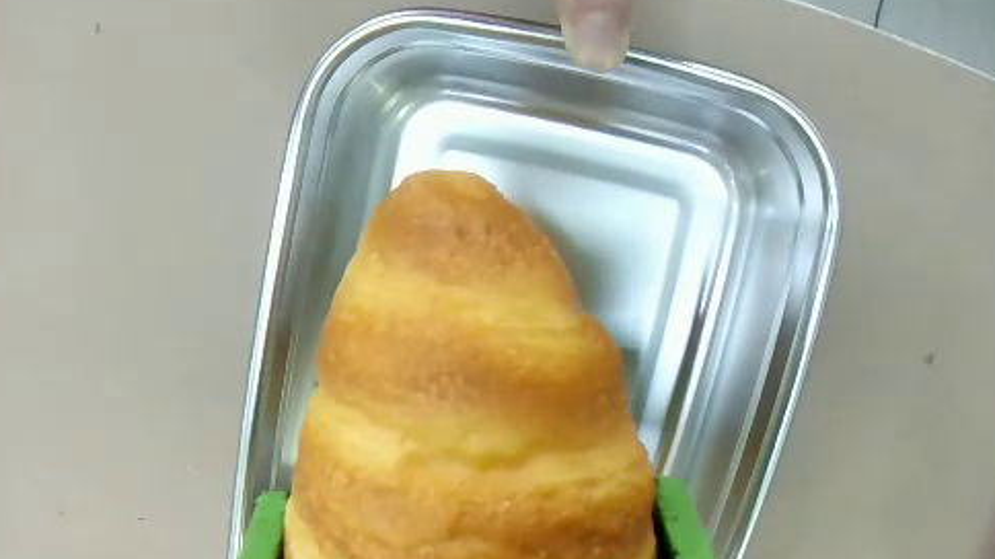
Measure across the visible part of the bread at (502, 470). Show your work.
Real size ≈ 5.6 cm
Edges: (295, 470), (652, 470)
Size in pixels = 652 - 295 = 357 px
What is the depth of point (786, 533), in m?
0.222
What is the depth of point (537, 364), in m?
0.102
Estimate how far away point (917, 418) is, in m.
0.209
